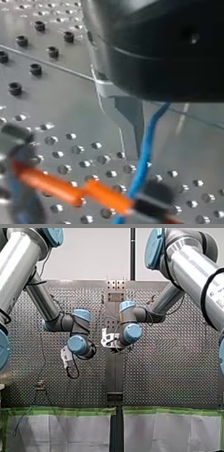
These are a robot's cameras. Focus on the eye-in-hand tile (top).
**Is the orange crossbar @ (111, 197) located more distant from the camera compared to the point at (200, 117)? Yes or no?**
No.

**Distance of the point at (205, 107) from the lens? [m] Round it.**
0.34

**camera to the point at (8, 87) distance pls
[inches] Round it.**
13

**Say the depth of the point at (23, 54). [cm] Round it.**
37

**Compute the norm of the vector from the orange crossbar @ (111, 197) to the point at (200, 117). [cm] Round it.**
28

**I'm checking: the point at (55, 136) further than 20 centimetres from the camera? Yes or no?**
Yes.

